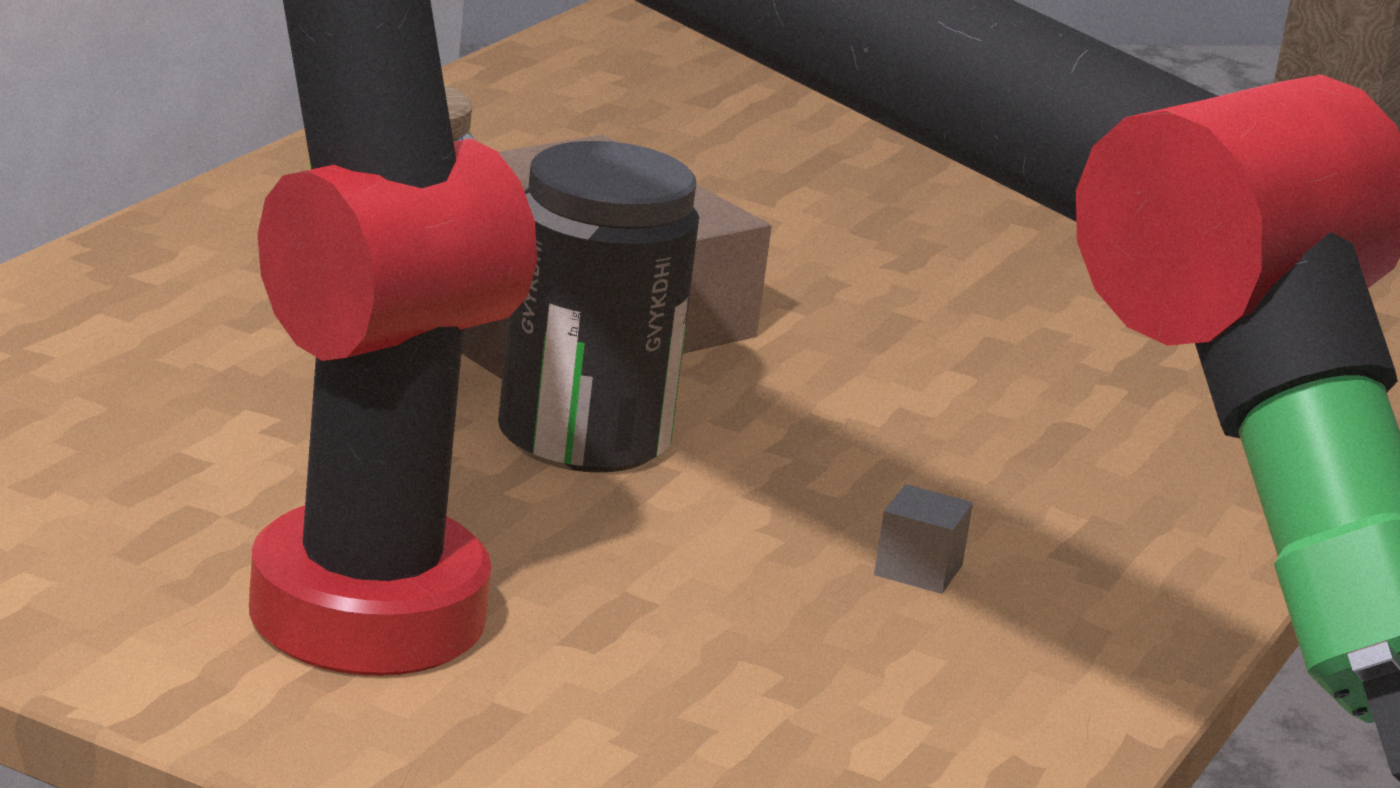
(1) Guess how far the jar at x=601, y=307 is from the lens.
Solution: 1.44 m
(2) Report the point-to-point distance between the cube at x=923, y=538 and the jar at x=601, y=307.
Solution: 0.18 m
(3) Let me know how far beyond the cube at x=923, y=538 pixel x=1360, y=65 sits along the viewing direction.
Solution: 2.19 m
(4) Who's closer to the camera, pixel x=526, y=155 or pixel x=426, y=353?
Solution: Pixel x=426, y=353
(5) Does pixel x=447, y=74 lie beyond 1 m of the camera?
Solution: Yes
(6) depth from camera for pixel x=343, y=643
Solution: 1.27 m
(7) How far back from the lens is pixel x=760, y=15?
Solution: 1.09 m
